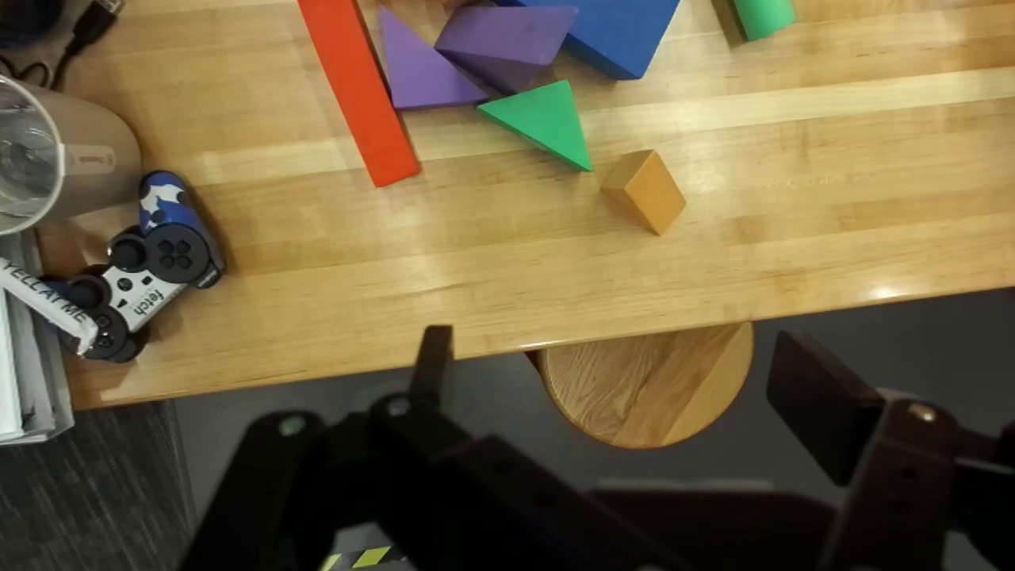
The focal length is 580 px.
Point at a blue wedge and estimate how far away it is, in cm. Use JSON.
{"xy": [622, 32], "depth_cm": 44.0}
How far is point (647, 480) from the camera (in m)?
1.692
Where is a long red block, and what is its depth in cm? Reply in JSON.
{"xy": [361, 95], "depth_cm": 43.6}
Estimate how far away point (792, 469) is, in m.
1.745
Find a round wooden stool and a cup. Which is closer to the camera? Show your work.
Round wooden stool: at (646, 388), depth ≈ 89.0 cm
Cup: at (91, 162), depth ≈ 37.7 cm
Compare the depths: 37.7 < 89.0
Closer: cup
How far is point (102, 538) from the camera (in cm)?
155.6
